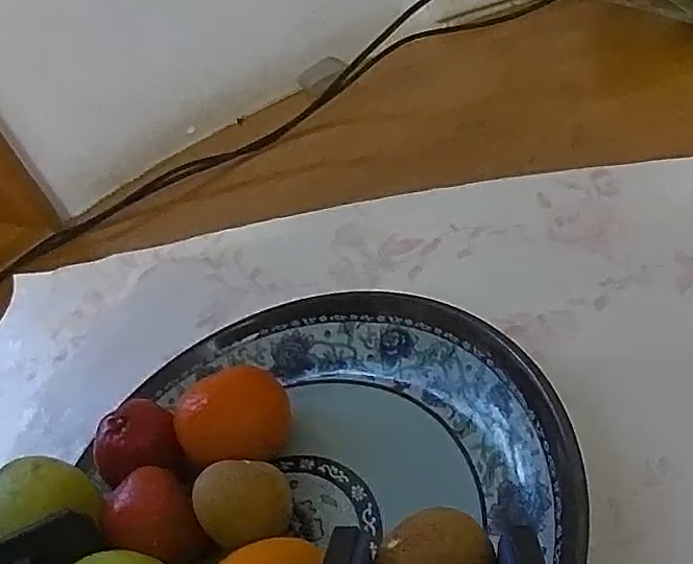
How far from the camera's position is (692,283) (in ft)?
0.60

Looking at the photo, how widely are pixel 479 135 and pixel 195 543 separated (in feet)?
0.80

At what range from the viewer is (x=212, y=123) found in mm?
496

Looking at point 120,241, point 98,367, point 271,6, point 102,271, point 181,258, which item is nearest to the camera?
point 98,367

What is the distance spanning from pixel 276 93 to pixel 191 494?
15.01 inches

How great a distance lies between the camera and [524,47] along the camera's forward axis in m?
0.39

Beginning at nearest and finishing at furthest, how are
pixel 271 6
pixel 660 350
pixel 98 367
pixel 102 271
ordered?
1. pixel 660 350
2. pixel 98 367
3. pixel 102 271
4. pixel 271 6

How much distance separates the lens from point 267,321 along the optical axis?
8.98 inches

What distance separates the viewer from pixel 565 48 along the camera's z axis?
371 millimetres

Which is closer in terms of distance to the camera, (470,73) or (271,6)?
(470,73)

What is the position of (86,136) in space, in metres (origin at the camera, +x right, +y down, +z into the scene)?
(-0.208, -0.121, 0.477)

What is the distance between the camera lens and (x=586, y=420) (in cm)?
16.4

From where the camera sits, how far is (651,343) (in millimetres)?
174

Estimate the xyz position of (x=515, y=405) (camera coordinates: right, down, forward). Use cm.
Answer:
(4.4, 3.2, 16.2)

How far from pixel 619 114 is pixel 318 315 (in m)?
0.18

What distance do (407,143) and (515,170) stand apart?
0.08 m

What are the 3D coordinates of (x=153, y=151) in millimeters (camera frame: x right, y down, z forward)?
(-156, -107, 497)

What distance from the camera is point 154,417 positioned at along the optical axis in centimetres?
19.1

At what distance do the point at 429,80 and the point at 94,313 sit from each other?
0.817 feet

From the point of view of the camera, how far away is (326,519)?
17.0 centimetres

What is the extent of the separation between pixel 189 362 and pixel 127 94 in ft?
1.05

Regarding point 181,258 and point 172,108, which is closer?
point 181,258

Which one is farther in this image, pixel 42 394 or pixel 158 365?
pixel 42 394
